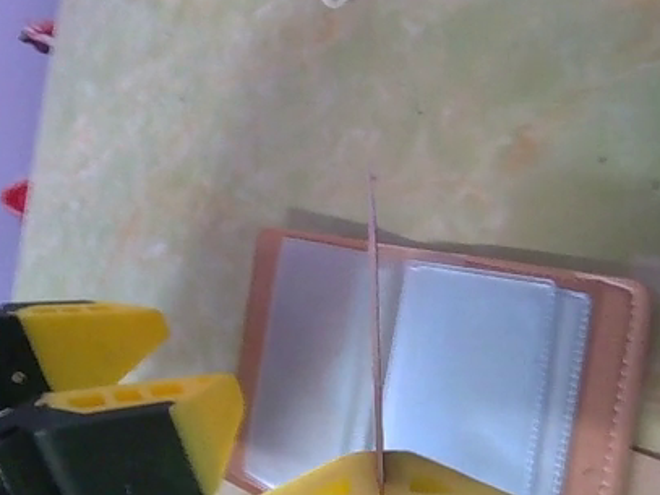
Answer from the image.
Input: please estimate depth for the spot at pixel [54, 0]
Roughly is fine. Write numbers in words.
Output: seventy centimetres
Input: The open card holder located at [479, 383] or the spot at pixel [122, 154], which one's closer?
Output: the open card holder located at [479, 383]
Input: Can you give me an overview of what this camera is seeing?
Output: The camera looks down at a mottled pale green surface with an open, wallet-like holder lying on it, its clear plastic sleeves showing. Yellow and black gripper parts reach in from the lower left and bottom, and a thin stick-like piece crosses in front of the holder. A strip of purple with small red items shows along the left edge.
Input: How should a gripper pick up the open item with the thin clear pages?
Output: Gently, by its sturdier cover edge.
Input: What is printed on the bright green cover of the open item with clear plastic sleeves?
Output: The cover isn't bright green; its visible border is a brownish-pink colour.
Input: Checking: how far is the spot at pixel [106, 416] from my camera right now? Roughly is fine. Write numbers in words.
Output: eighteen centimetres
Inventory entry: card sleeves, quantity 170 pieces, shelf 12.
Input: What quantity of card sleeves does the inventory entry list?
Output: 170 pieces
Input: Tell me if the spot at pixel [226, 161] is farther away than the spot at pixel [576, 223].
Output: yes
